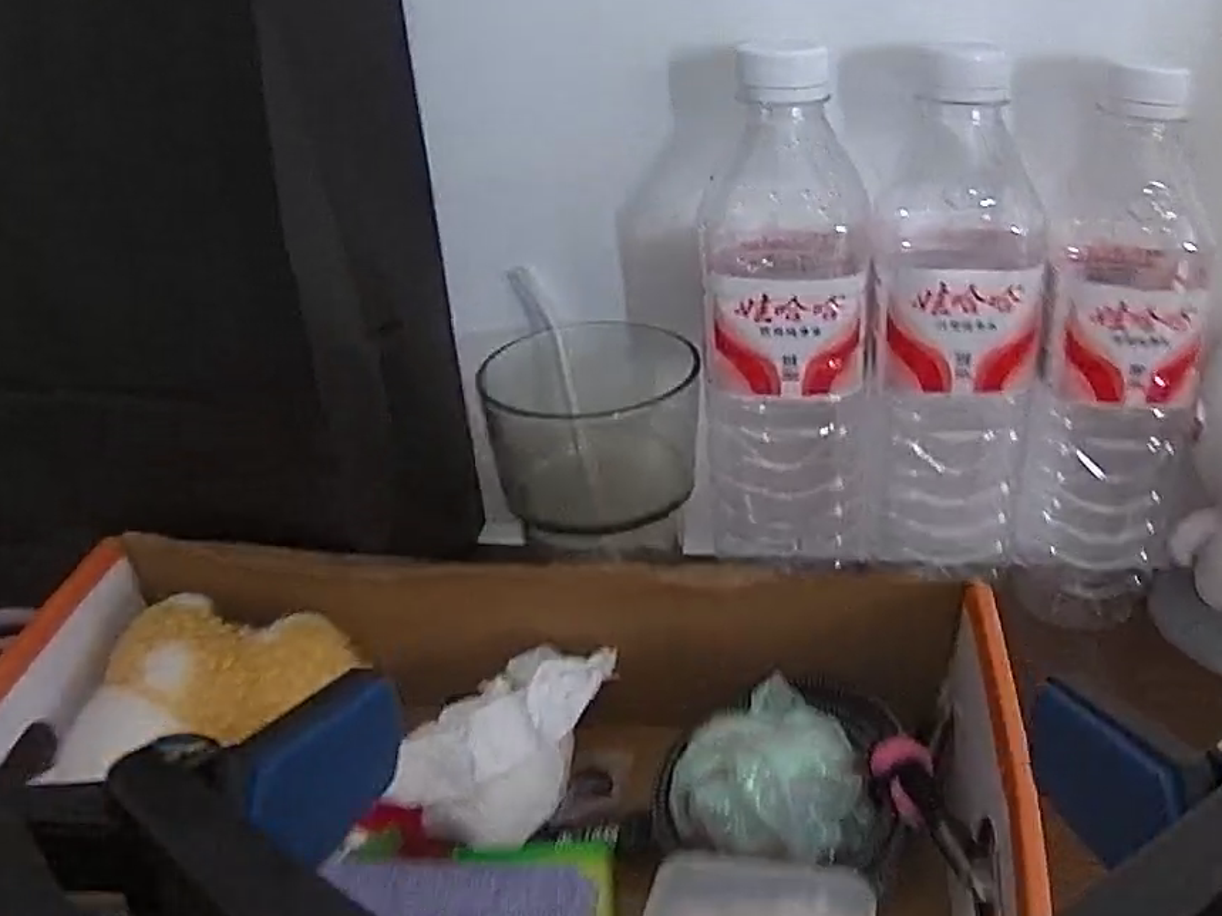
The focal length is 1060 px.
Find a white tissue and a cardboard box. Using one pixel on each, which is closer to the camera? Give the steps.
White tissue: at (488, 765), depth ≈ 32.1 cm
Cardboard box: at (702, 637), depth ≈ 35.4 cm
Compare the depths: 32.1 < 35.4
Answer: white tissue
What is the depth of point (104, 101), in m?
0.301
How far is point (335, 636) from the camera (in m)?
0.352
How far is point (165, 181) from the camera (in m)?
0.309
